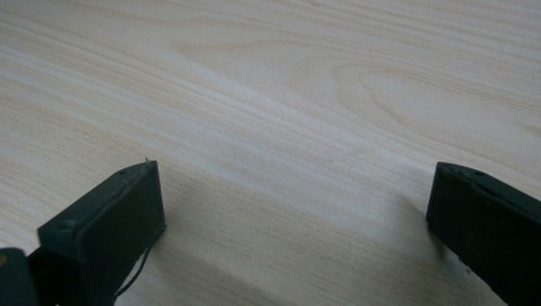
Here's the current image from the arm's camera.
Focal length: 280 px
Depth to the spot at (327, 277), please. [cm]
9 cm

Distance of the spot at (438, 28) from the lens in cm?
14 cm

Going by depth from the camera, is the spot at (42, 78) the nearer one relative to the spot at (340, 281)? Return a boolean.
false

